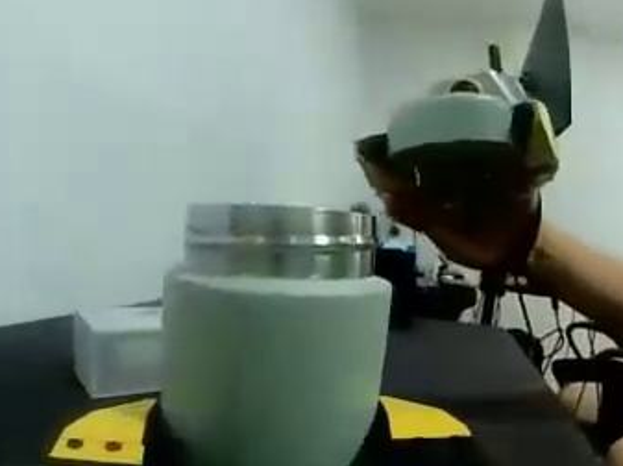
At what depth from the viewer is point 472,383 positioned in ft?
1.326

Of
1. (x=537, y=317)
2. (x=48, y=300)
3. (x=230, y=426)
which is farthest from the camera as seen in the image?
(x=537, y=317)

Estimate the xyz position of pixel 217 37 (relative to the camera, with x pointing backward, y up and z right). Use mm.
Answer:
(-874, 491, -223)

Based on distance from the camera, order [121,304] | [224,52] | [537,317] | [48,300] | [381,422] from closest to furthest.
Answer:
[381,422] → [48,300] → [121,304] → [224,52] → [537,317]

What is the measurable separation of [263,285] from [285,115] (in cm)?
129.9

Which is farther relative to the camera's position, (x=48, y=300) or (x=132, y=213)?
(x=132, y=213)

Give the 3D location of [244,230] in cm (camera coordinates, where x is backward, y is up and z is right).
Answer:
(-7.9, 0.1, -1.3)

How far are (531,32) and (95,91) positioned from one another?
2.728m

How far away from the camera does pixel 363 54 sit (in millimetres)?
2445

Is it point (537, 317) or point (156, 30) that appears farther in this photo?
point (537, 317)

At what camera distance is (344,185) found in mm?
2105

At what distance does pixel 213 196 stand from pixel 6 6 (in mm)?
642

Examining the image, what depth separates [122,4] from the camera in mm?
565

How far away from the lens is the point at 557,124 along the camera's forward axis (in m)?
0.674

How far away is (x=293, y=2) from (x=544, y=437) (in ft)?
4.980

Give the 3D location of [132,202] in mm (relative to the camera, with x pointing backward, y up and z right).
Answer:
(-655, 56, -324)

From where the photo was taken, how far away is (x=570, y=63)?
59.2cm

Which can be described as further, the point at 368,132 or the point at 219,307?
the point at 368,132

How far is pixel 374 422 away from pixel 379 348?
0.93 inches

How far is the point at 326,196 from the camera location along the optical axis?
5.871ft

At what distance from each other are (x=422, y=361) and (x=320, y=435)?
0.457 meters

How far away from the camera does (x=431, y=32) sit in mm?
2330

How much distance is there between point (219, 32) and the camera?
2.880ft
